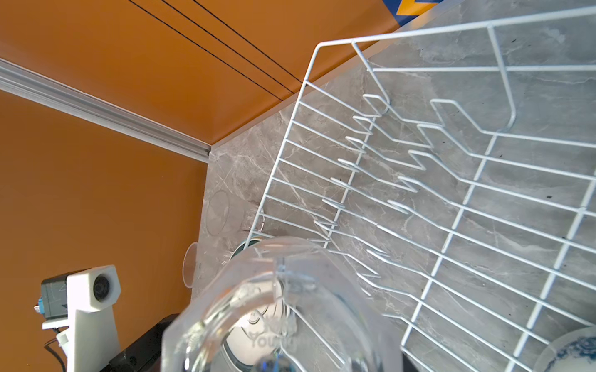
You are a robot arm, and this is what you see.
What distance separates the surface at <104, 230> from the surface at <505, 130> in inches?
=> roughly 30.2 inches
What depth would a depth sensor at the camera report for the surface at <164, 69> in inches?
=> roughly 22.3 inches
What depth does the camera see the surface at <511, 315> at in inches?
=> roughly 10.4 inches
